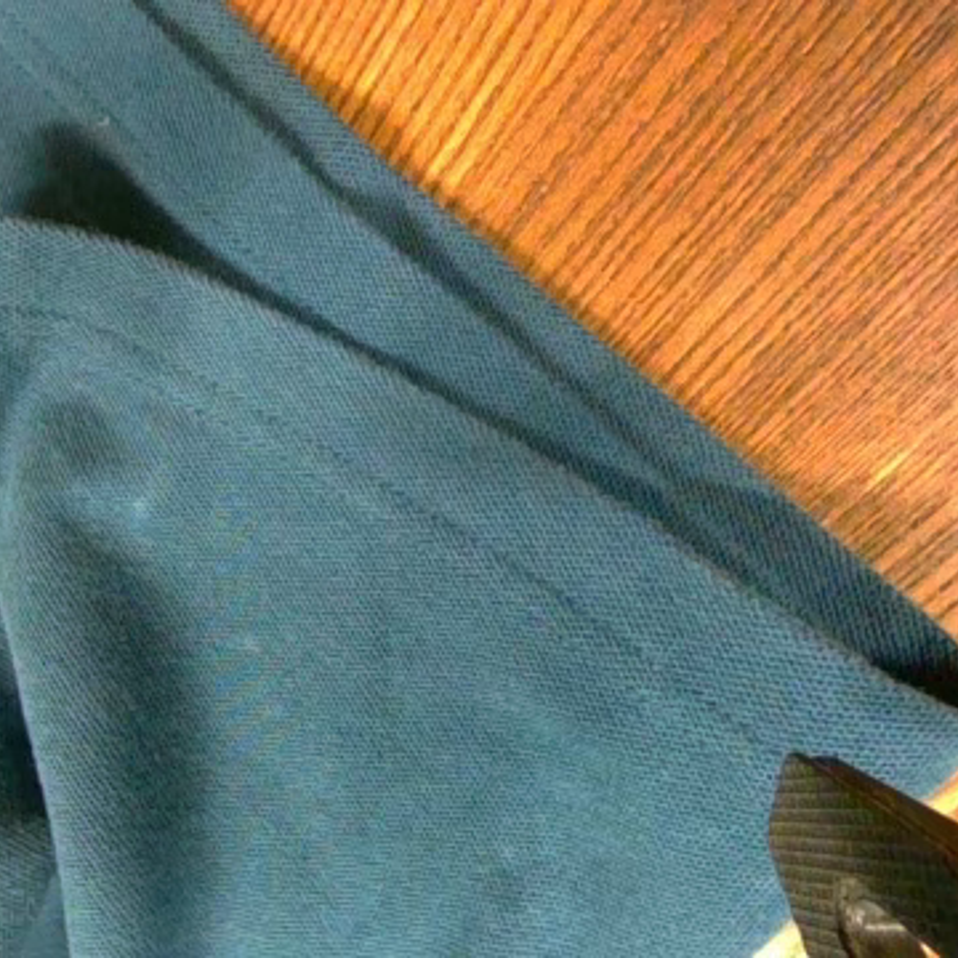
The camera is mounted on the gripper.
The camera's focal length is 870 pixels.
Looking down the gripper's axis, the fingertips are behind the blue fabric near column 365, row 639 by 2.1in.
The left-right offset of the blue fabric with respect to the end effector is 0.1in left.
